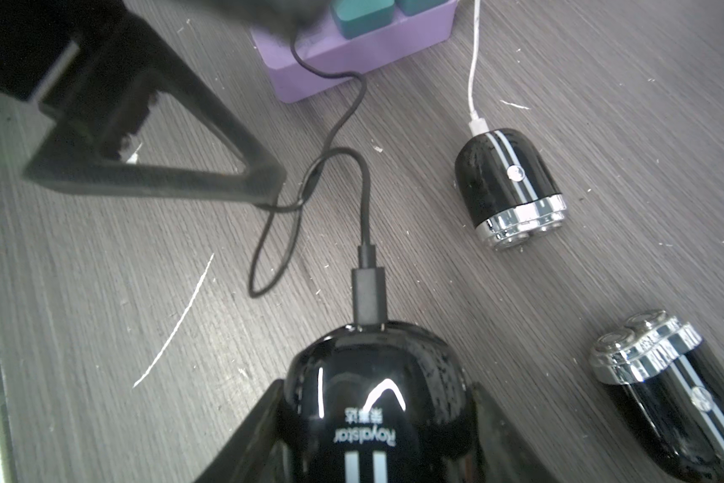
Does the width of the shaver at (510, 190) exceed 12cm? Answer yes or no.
no
